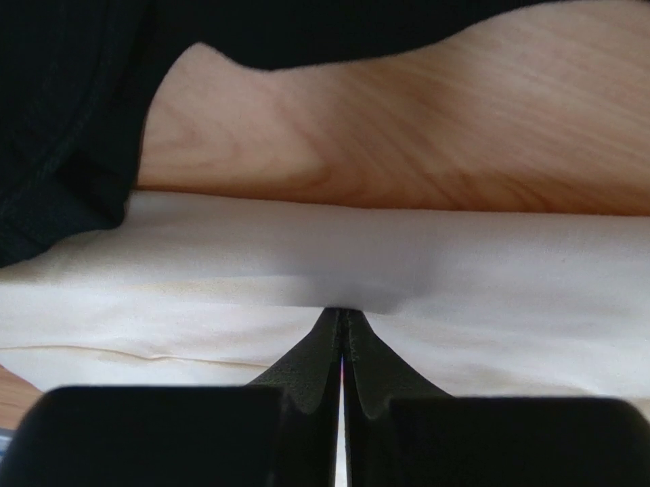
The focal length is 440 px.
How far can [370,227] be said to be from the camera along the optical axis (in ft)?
0.374

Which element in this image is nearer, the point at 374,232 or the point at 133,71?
the point at 133,71

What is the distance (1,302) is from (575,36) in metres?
0.187

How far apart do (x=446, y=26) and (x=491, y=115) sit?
0.024m

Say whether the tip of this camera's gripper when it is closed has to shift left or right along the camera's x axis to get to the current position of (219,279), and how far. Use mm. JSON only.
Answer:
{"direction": "left", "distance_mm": 37}

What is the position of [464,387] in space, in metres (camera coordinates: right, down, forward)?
(0.057, 0.059, 0.175)

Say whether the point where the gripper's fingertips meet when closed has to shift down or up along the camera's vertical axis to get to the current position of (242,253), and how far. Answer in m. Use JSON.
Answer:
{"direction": "up", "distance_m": 0.018}

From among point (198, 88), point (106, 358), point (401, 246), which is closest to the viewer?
point (198, 88)

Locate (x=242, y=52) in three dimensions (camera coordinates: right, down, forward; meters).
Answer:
(-0.015, -0.036, 0.083)

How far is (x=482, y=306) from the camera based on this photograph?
130 mm

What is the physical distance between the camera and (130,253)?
0.128 metres

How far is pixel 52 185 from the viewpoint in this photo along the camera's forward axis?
100 mm

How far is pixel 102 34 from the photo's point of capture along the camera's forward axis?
68 mm

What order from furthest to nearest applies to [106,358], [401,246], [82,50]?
[106,358], [401,246], [82,50]

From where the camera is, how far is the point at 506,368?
16.1 centimetres

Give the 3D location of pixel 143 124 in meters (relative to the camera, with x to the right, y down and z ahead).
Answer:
(-0.042, -0.028, 0.104)

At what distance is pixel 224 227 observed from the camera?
0.394ft

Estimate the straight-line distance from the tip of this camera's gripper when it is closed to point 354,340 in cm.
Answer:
4.6

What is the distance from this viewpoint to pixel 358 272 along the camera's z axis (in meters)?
0.120

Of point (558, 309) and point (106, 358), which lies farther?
point (106, 358)

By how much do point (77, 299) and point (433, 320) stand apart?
0.119 metres

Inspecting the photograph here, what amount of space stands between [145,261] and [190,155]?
37mm

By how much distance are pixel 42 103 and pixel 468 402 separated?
84mm

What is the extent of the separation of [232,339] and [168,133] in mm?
86

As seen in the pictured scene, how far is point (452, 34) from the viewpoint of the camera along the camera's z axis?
0.075 metres

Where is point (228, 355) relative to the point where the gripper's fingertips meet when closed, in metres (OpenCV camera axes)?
(-0.045, 0.025, 0.030)
